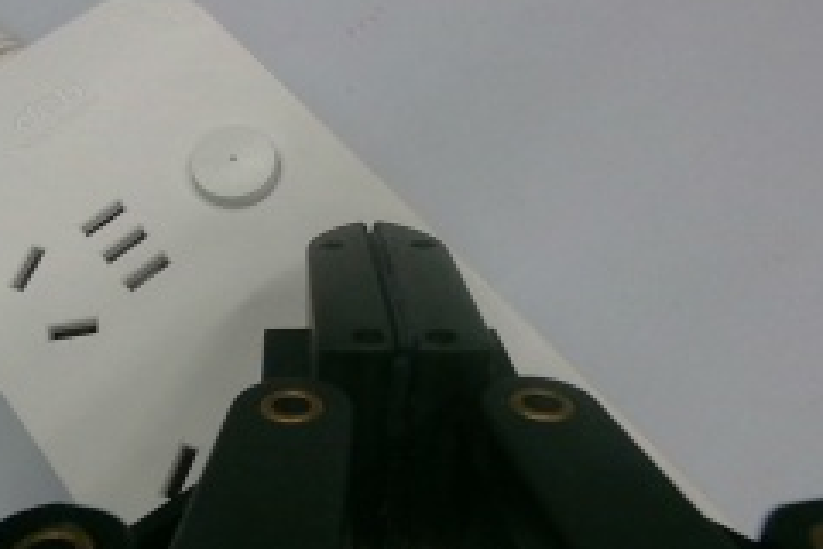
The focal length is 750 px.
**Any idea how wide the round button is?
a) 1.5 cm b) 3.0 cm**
a

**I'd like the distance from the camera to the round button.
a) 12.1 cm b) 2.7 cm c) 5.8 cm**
a

